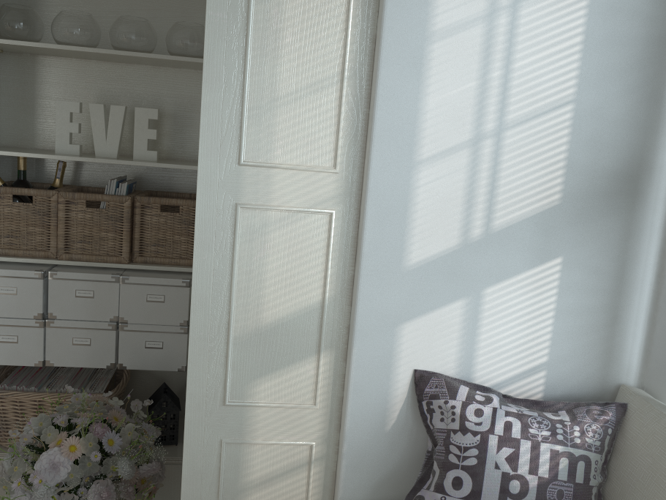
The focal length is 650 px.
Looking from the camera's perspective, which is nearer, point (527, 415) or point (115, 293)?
point (527, 415)

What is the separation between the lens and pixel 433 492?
5.08 feet

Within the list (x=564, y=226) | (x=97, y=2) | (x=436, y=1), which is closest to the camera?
(x=436, y=1)

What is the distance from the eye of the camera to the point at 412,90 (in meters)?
1.53

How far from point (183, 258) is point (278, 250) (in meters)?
1.13

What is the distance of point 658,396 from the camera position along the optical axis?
1.68m

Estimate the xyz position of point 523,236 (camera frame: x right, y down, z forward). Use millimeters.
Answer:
(477, -35, 1626)

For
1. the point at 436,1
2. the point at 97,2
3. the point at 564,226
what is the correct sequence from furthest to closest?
the point at 97,2 → the point at 564,226 → the point at 436,1

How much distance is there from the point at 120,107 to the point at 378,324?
1.51m

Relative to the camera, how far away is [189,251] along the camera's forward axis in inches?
103

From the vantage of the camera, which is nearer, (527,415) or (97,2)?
(527,415)

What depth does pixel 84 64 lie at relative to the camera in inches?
107

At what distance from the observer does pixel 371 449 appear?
5.51 feet

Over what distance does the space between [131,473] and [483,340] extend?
1217 mm

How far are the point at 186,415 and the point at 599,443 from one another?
3.33 feet

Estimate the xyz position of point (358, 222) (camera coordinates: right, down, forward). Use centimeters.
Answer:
(6, -7, 160)

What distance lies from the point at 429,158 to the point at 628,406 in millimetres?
804

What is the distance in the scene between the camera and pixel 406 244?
1594 millimetres

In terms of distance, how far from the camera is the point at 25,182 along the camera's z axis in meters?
2.65

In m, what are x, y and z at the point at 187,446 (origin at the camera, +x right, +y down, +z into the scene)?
(-0.37, 0.50, 1.66)

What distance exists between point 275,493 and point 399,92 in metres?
1.07

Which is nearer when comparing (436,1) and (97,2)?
(436,1)

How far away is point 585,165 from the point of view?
1.61 m
